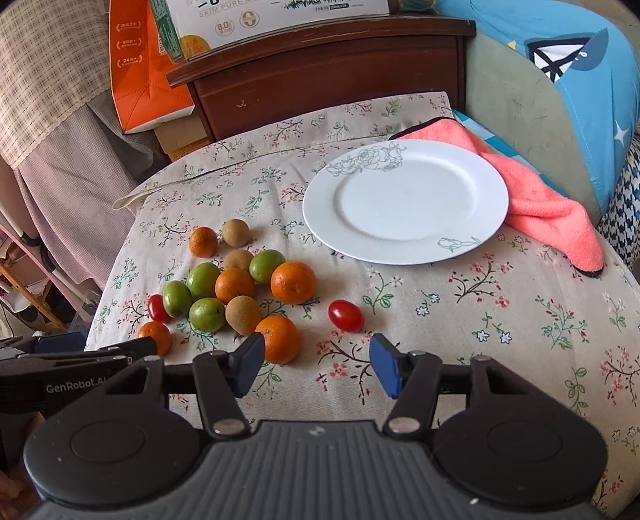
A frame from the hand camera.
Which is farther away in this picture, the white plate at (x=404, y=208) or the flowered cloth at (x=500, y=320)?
The white plate.
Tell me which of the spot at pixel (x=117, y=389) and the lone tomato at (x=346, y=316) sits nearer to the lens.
The spot at pixel (x=117, y=389).
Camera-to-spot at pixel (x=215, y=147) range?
16.6 inches.
